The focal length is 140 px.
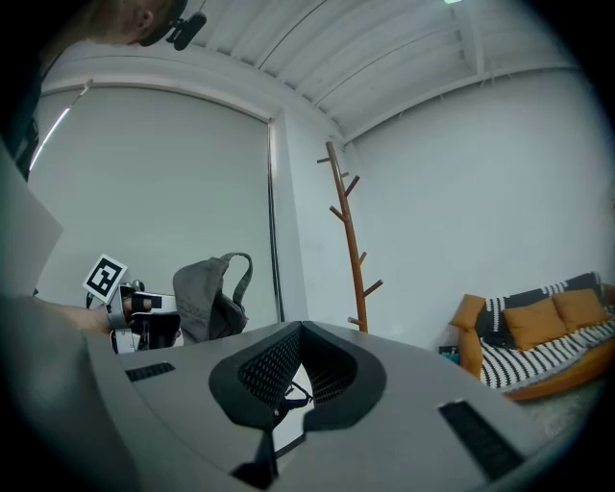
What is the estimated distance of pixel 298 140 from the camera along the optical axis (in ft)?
3.214

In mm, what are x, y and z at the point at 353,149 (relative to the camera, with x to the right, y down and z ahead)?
(566, -1203, 1522)

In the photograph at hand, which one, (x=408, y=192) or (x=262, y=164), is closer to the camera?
(x=262, y=164)

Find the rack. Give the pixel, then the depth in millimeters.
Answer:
(351, 240), 523 millimeters

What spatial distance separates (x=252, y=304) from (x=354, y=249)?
2.130 ft

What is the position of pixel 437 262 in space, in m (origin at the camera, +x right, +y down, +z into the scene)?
(1.109, 0.123, 0.979)

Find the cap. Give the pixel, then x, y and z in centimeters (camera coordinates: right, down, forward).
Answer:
(208, 298), at (-11.0, 5.6, 13.9)

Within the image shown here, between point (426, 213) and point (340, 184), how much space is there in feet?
3.429

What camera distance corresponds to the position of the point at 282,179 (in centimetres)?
91.4

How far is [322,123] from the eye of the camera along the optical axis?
1271mm

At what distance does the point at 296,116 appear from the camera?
3.431 feet

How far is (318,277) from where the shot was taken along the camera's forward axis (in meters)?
0.845

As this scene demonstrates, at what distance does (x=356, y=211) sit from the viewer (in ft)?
4.639

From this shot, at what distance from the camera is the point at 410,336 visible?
1076mm

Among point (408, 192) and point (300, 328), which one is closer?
point (300, 328)

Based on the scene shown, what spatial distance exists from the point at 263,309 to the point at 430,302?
4.445ft

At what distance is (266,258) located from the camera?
0.905 meters

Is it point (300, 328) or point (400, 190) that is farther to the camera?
point (400, 190)

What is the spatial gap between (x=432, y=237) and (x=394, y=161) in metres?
0.845
